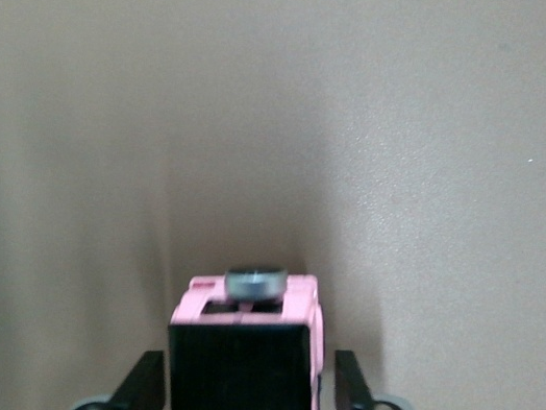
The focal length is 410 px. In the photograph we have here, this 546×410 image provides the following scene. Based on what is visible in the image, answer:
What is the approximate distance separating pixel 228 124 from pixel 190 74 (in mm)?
27

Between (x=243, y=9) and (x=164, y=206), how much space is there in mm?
88

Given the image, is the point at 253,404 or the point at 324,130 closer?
the point at 253,404

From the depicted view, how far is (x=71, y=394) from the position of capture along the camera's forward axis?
17.3 centimetres

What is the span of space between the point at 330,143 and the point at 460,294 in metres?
0.082

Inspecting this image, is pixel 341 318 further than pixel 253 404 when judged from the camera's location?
Yes

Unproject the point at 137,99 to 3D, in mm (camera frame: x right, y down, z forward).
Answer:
(-57, -44, 171)

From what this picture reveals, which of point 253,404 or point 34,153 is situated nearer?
point 253,404

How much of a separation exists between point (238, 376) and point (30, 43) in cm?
16.2

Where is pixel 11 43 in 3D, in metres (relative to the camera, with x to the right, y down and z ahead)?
(-0.112, -0.069, 0.174)

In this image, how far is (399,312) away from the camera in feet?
0.542

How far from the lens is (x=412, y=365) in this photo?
16.5 centimetres

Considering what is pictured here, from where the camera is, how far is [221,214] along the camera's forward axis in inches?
6.66

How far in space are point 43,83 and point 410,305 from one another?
7.13 inches

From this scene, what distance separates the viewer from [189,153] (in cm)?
17.0

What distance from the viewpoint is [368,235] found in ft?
0.544

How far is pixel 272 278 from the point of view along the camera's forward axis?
134 mm

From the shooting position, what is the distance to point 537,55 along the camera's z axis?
0.530 ft

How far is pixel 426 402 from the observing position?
0.540 feet

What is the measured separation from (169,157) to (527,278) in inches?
6.13

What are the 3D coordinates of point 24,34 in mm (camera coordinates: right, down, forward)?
(-107, -73, 174)
